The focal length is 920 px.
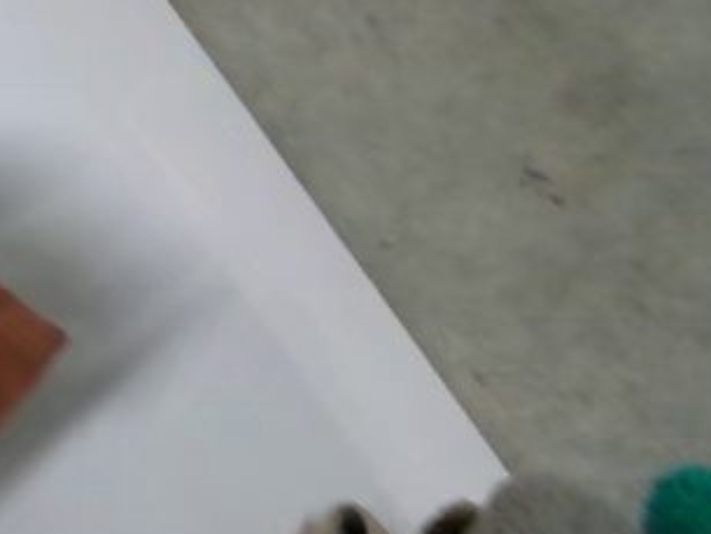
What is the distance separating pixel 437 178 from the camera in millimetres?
529

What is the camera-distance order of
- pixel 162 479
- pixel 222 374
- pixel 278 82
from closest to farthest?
pixel 162 479, pixel 222 374, pixel 278 82

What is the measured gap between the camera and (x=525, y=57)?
502mm

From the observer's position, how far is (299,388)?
14.38 inches

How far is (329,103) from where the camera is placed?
1.726 feet

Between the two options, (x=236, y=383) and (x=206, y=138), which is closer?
(x=236, y=383)

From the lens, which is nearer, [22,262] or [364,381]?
[22,262]

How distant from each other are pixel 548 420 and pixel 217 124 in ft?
0.86

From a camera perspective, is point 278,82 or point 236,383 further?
point 278,82

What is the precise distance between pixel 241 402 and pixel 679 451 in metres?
0.33

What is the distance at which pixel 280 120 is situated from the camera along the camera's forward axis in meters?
0.53

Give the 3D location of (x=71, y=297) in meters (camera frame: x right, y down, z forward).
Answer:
(-0.083, 0.009, 0.261)

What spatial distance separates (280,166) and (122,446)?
300mm

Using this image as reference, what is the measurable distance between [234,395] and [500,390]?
0.28m

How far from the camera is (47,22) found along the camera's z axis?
35.9 centimetres

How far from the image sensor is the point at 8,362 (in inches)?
8.71

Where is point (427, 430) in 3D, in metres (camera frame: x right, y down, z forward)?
(0.035, 0.082, 0.476)

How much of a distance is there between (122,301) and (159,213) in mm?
70

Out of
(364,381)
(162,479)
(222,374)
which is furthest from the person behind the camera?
(364,381)

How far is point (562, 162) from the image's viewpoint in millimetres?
516

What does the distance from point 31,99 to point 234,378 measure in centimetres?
12.2

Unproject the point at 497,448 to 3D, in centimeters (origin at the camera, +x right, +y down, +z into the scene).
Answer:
(8.3, 10.9, 57.1)

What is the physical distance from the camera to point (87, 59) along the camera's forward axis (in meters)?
0.37
